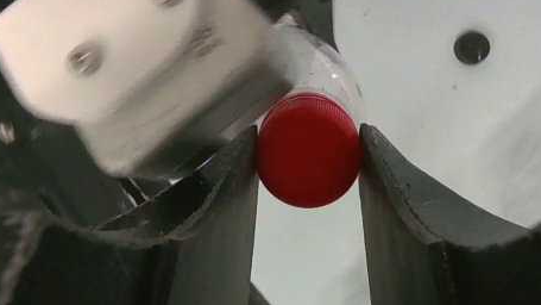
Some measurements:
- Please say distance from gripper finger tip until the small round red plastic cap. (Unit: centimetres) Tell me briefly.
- Estimated at 2.2 cm.
